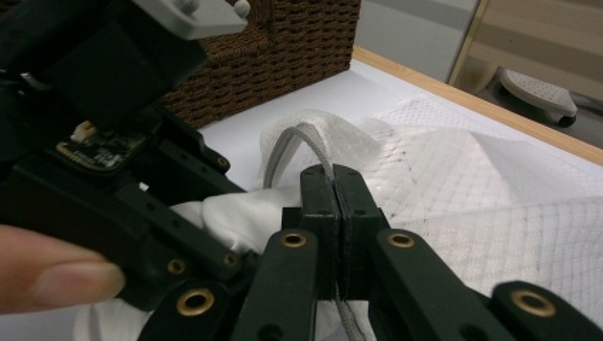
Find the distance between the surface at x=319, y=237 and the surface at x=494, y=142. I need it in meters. 0.298
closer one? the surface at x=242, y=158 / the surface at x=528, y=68 surface at x=242, y=158
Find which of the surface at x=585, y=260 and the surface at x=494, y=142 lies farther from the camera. surface at x=494, y=142
